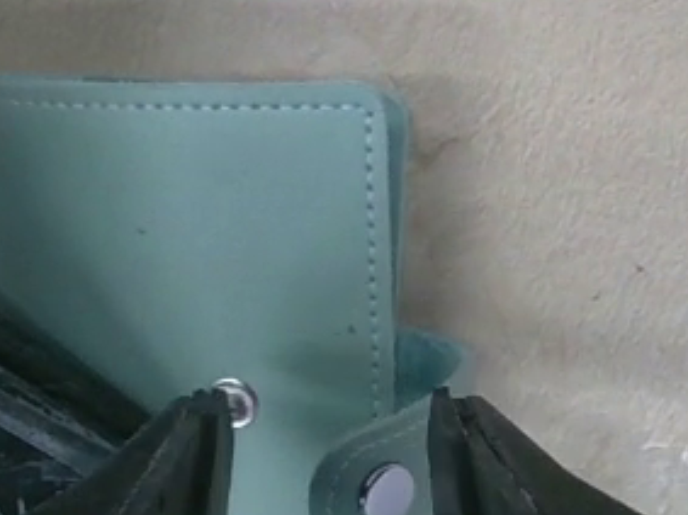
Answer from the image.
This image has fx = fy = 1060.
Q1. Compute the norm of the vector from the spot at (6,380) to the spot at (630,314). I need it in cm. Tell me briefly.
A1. 10.4 cm

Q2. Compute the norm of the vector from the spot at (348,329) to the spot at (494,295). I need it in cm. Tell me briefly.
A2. 3.4 cm

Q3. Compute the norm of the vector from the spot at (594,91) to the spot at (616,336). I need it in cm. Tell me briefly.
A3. 4.3 cm

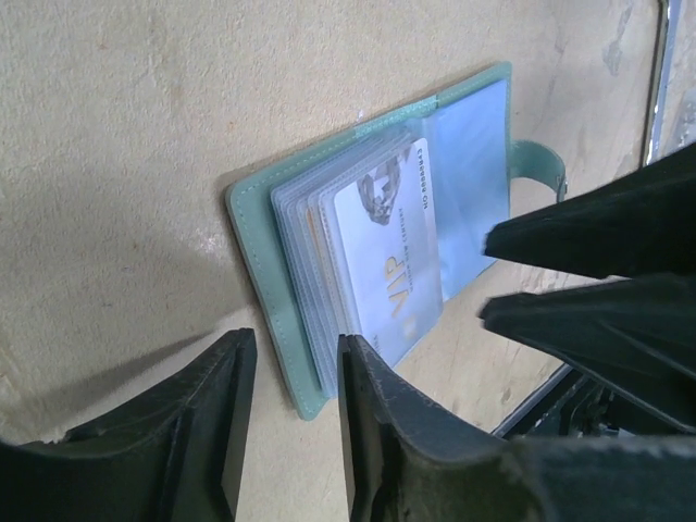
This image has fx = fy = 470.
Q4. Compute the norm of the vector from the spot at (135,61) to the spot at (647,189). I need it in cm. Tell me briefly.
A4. 17.2 cm

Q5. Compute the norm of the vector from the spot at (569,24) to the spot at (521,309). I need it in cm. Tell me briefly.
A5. 18.8 cm

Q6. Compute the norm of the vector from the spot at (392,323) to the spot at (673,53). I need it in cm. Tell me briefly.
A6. 37.1 cm

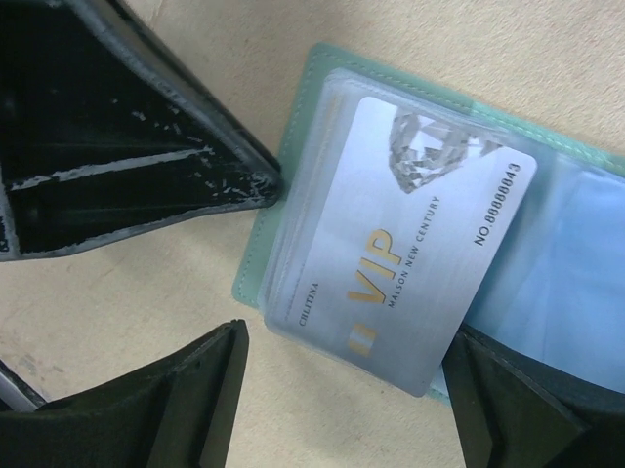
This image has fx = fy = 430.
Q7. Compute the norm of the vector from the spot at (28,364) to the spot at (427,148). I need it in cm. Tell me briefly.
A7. 23.7 cm

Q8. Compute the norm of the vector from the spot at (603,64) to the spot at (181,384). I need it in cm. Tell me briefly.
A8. 15.0 cm

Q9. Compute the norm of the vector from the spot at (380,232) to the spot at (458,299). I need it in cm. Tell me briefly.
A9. 3.2 cm

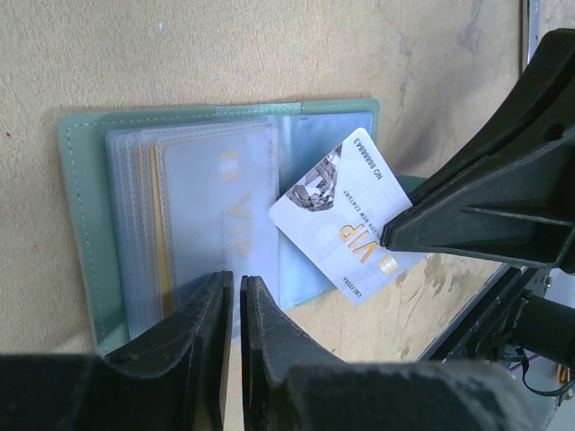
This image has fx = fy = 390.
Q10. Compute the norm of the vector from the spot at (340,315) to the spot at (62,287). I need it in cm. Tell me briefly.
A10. 17.0 cm

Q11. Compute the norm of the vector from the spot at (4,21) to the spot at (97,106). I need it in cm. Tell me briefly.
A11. 3.2 cm

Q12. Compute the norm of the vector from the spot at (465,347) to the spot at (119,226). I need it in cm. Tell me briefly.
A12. 39.0 cm

